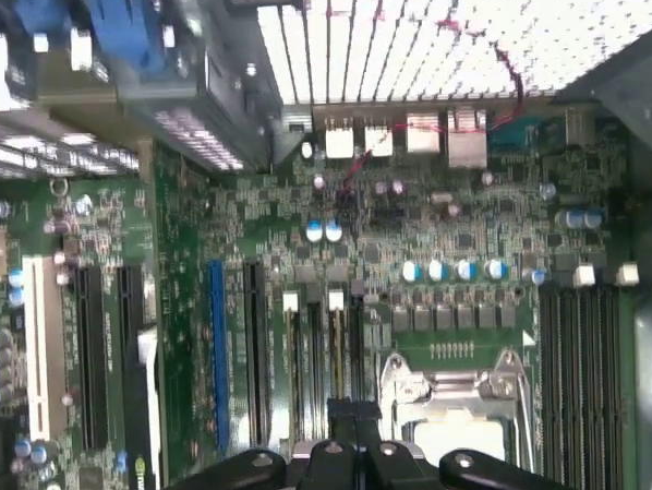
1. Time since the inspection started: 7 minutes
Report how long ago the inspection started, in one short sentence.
The inspection started 7 minutes ago.
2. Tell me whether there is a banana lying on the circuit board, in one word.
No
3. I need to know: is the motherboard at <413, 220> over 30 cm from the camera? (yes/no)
no
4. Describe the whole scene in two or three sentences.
A black gripper is positioned over a green circuit board inside what looks like an open computer case. The board has long expansion slots, a metal-framed processor socket and many small components. A brightly lit slotted panel is at the top, with a thin red wire running in front of it.
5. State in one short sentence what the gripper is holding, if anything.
The gripper does not appear to be holding anything.
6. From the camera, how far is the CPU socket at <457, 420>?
Depth: 20.6 cm.
